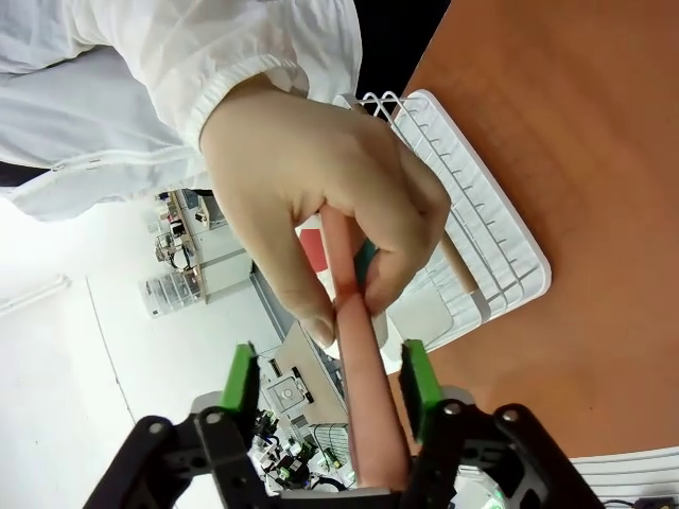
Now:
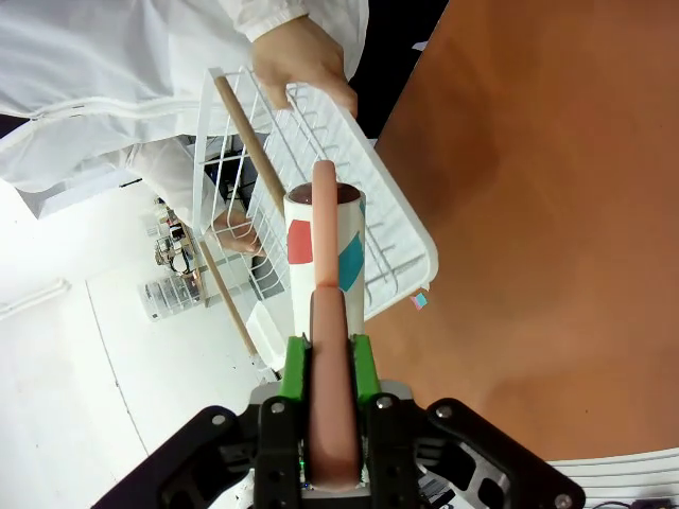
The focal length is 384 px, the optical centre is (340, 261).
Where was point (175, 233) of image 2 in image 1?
[176, 230]
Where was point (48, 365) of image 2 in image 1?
[48, 361]
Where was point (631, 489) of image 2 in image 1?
[634, 487]
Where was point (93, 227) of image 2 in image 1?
[94, 223]
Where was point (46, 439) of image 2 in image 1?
[45, 436]
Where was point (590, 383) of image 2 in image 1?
[595, 380]
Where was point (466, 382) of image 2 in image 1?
[469, 379]
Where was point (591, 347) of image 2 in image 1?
[597, 343]
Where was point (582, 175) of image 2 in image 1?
[589, 169]
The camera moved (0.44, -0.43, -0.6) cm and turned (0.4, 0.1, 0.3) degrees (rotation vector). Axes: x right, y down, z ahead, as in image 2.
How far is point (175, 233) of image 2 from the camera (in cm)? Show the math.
Same point in image 1: (176, 230)
Lens distortion: too large to triangulate
Depth ≈ 424.0 cm
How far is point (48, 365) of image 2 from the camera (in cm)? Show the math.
Same point in image 1: (48, 361)
Lens distortion: too large to triangulate
Depth ≈ 418.0 cm
